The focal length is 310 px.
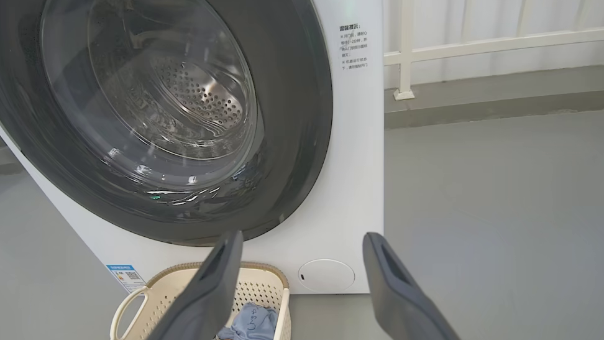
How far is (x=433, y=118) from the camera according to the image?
1.16 meters

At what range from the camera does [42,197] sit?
1.17 metres

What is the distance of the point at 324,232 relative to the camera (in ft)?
1.66

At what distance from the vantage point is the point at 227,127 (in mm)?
460

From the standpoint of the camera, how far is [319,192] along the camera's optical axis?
463 millimetres

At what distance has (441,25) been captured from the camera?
3.727 feet

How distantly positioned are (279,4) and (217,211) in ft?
0.98

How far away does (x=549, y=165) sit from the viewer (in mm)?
859

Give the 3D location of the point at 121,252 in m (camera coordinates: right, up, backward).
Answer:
(-0.360, -0.164, -0.594)

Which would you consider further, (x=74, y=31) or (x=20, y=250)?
(x=20, y=250)

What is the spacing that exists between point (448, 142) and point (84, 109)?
1019mm

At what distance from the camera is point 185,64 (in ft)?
1.35

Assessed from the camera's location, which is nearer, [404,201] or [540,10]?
[404,201]

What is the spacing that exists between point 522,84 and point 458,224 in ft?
2.54

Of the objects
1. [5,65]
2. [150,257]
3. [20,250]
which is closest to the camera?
[5,65]

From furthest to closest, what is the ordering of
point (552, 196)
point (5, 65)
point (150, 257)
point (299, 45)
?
1. point (552, 196)
2. point (150, 257)
3. point (5, 65)
4. point (299, 45)

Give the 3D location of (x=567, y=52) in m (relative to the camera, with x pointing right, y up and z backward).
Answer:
(0.996, 0.441, -1.169)

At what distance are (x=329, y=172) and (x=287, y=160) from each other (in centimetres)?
7.0

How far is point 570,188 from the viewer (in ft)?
2.53

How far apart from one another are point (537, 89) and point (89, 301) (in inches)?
60.66

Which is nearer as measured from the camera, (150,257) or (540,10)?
(150,257)

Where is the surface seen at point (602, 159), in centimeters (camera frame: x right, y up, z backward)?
(83.1, 3.0, -84.4)

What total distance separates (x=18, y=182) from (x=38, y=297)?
0.89m
